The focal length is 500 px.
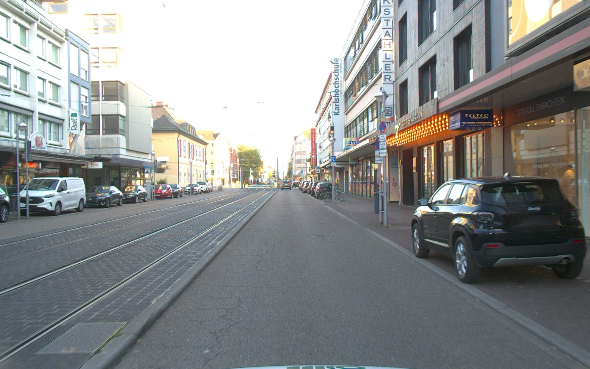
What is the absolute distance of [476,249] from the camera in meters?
7.16

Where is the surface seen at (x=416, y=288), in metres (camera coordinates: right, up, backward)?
(1.68, -1.46, -7.10)

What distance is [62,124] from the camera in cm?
3716

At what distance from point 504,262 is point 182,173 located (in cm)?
7407

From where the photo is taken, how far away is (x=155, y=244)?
11.6 m

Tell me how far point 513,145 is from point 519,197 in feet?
30.8

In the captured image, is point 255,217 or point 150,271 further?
point 255,217

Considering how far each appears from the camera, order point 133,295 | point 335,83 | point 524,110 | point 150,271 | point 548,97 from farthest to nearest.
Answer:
point 335,83, point 524,110, point 548,97, point 150,271, point 133,295

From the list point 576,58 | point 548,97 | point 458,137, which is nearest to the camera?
point 576,58

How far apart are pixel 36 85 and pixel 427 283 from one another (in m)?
32.4

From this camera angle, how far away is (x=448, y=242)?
8.32 metres

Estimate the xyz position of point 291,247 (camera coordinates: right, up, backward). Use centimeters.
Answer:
(-20, -146, -1151)

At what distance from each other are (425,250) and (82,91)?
37.0 meters

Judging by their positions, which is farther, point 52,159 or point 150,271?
point 52,159

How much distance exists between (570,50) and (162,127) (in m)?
70.6

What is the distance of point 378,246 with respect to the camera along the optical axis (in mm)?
11774

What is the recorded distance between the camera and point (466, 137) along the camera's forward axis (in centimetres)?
1891

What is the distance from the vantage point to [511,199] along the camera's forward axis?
7138 millimetres

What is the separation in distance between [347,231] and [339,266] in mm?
6295

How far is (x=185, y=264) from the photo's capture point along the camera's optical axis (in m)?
8.68

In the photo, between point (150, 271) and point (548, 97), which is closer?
point (150, 271)

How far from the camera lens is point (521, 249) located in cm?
637

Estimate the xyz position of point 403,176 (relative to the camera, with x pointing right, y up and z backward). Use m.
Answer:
(5.93, 0.27, -28.55)
